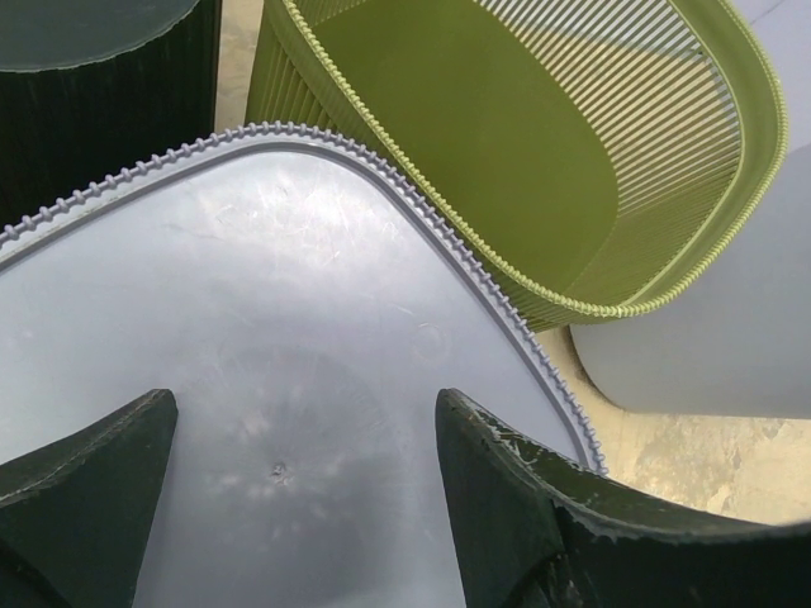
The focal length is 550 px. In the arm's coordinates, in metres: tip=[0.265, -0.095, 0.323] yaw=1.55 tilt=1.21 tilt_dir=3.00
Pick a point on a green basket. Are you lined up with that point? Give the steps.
Green basket: at (578, 119)
Spot straight below the gripper: (292, 408)
Offset right in the picture ≈ 0.227 m
Offset up in the picture ≈ 0.233 m
Picture right, in the arm's axes = (cos(yaw), sin(yaw)) = (cos(1.55), sin(1.55)) = (0.021, 1.000)
Picture up, in the arm's axes = (-sin(yaw), cos(yaw)) = (-1.000, 0.021)
Move = offset right × picture right + offset up × picture up = 0.227 × (0.021, 1.000) + 0.233 × (-1.000, 0.021) = (-0.228, 0.232) m
Goal = tip + move = (0.265, -0.095) + (-0.228, 0.232) = (0.037, 0.137) m
Length of the move = √((-0.228)² + 0.232²) = 0.325 m
Lined up (within 0.02 m)? 0.325 ≥ 0.02, so no
